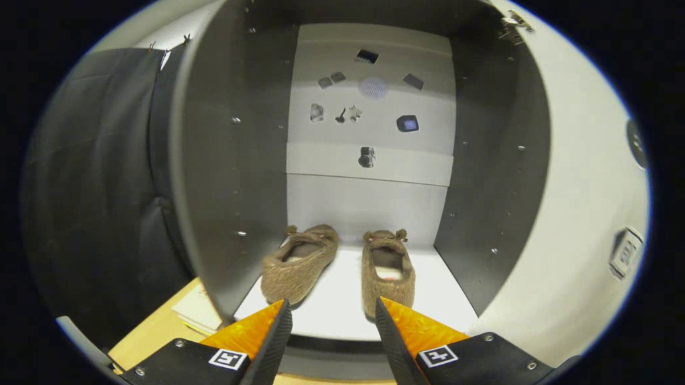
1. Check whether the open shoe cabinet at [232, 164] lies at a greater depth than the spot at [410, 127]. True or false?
false
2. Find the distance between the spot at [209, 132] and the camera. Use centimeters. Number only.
17.4
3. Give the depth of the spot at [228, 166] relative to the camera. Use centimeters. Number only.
21.6
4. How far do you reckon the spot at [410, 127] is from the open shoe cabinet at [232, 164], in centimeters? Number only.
33.1
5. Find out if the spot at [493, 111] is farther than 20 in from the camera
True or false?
false
